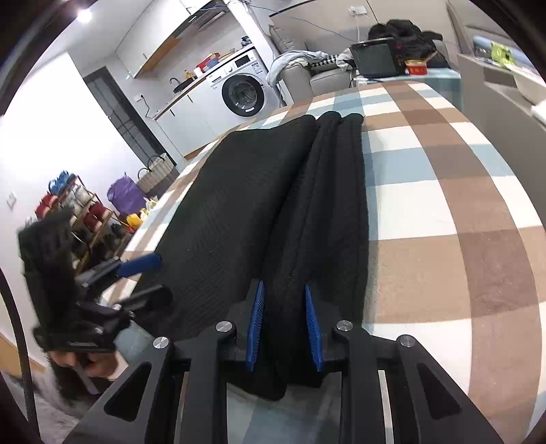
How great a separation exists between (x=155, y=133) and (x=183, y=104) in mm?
769

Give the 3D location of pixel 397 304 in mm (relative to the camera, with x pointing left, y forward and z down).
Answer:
(-72, 111, 42)

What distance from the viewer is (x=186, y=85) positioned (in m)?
2.119

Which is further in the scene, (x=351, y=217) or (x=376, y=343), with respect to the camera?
(x=351, y=217)

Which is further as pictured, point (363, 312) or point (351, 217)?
point (351, 217)

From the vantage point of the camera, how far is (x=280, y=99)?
195.4 cm

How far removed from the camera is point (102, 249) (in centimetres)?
130.5

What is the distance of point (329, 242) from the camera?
0.483 ft

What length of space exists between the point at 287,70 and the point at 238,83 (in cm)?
70.2

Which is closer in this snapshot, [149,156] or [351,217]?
[351,217]

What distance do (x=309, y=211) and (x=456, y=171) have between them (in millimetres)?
152

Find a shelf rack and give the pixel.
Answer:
(78,212)

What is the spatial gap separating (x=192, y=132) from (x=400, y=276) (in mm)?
3306

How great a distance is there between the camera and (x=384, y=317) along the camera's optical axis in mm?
111

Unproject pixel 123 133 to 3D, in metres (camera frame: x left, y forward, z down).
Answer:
(2.379, 2.184, -1.557)

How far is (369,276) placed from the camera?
134 mm

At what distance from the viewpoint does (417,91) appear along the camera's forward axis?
0.285m

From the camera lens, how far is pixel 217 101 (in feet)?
7.047
